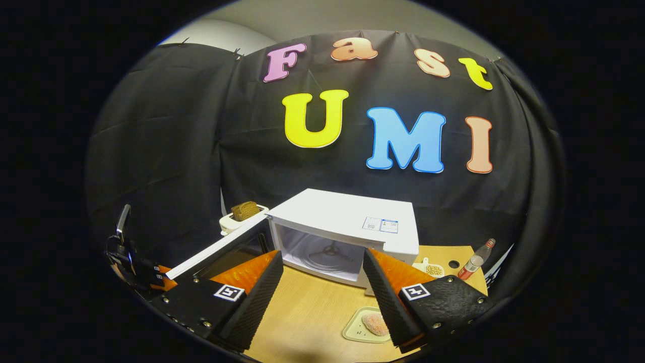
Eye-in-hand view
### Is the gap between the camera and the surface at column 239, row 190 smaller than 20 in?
Nope

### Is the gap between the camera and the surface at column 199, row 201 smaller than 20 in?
Nope

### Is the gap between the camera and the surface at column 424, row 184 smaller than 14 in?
Nope

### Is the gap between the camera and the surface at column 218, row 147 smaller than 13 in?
Nope

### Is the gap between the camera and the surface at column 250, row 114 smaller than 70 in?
Yep

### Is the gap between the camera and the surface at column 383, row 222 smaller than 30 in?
Yep

